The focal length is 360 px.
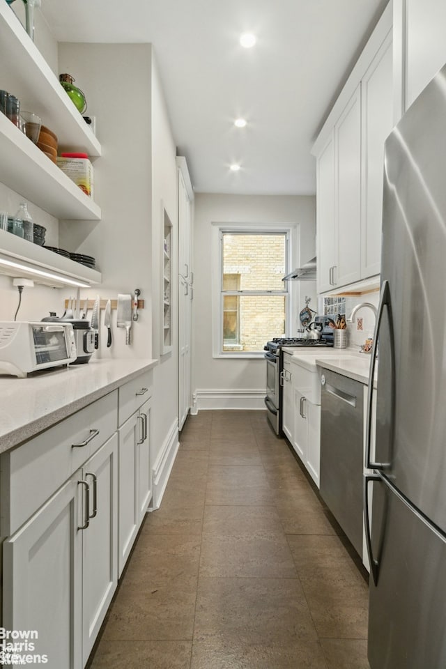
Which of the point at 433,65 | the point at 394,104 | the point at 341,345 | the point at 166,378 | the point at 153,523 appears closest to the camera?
the point at 433,65

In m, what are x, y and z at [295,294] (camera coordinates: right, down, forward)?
(0.98, -0.55, 4.89)

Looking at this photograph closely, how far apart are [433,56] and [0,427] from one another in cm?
168

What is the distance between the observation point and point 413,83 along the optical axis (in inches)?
52.3

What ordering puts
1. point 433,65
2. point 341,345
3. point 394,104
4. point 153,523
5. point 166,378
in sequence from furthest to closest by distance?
point 341,345
point 166,378
point 153,523
point 394,104
point 433,65

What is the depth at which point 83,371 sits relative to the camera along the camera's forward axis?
1587mm

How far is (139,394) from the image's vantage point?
173 centimetres

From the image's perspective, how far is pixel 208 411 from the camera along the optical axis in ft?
15.5

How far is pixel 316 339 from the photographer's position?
13.0 ft

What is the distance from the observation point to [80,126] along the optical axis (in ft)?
6.17

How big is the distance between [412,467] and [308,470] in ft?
5.67

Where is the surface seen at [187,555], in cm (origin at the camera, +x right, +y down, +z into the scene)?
(-17, 106, 174)

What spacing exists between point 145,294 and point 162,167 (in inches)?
42.0

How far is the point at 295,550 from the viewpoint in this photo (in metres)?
1.78

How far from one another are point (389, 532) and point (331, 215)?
251cm

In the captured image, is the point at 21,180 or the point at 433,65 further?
the point at 21,180

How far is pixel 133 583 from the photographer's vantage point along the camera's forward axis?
1538 millimetres

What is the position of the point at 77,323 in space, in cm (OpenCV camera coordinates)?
(-71, -5, 176)

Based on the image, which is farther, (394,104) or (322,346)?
(322,346)

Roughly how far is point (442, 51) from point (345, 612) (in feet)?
6.65

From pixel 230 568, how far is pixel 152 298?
1485 mm

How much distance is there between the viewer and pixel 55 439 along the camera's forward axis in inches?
33.1

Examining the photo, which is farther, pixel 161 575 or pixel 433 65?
pixel 161 575
